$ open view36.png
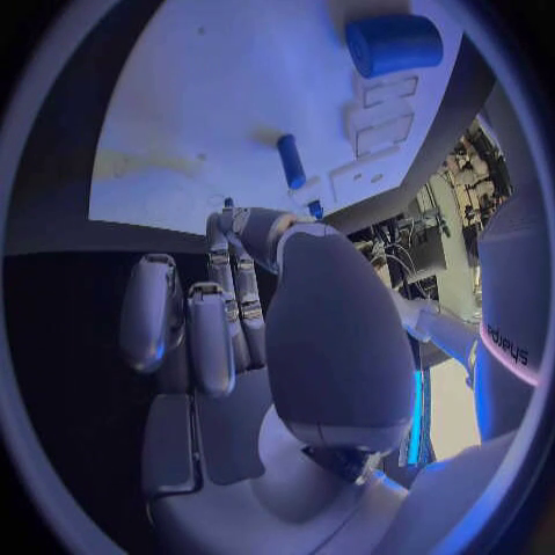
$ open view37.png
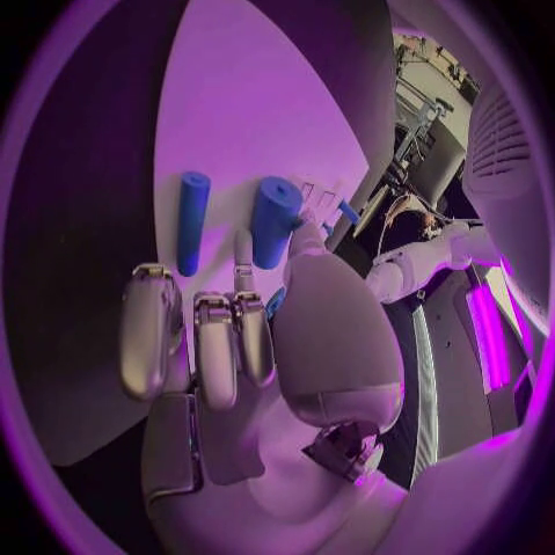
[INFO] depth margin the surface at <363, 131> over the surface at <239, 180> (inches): 2.6
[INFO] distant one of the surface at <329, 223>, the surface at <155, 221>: surface at <329, 223>
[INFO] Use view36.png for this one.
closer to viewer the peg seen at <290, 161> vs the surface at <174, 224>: peg seen at <290, 161>
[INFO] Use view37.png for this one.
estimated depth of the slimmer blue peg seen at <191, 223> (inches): 2.7
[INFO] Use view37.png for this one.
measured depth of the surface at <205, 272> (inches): 4.7
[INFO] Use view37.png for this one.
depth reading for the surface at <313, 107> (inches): 3.3
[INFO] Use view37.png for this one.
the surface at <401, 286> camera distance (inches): 13.9
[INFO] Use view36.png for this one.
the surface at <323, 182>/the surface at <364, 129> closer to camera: surface at <364, 129>
